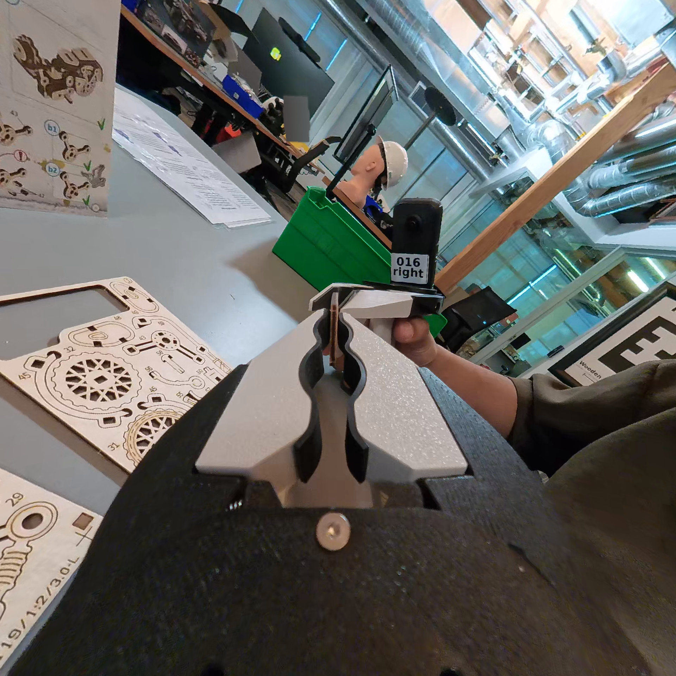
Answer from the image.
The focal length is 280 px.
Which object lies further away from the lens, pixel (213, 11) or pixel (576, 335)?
Pixel (576, 335).

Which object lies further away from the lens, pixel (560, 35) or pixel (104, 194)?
Pixel (560, 35).

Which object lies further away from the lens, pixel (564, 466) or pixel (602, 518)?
Pixel (564, 466).

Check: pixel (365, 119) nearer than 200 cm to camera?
Yes.

